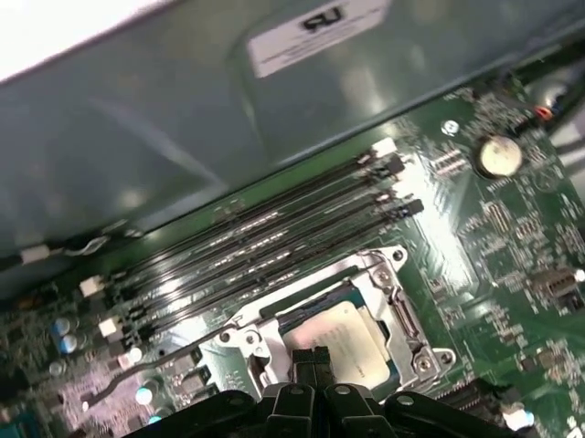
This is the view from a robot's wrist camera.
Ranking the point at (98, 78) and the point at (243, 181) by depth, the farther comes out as the point at (243, 181).
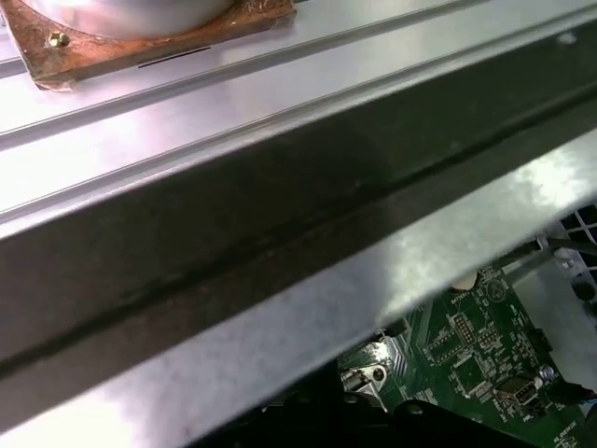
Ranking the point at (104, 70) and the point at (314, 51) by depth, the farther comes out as the point at (314, 51).
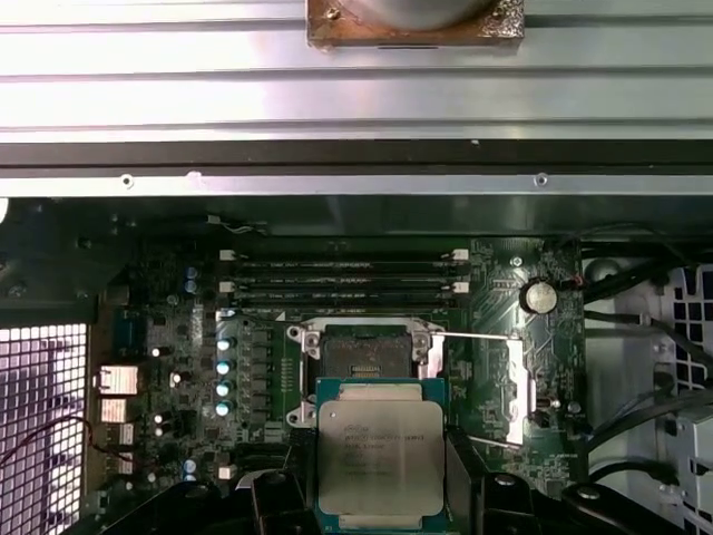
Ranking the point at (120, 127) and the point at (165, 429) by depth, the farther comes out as the point at (120, 127).
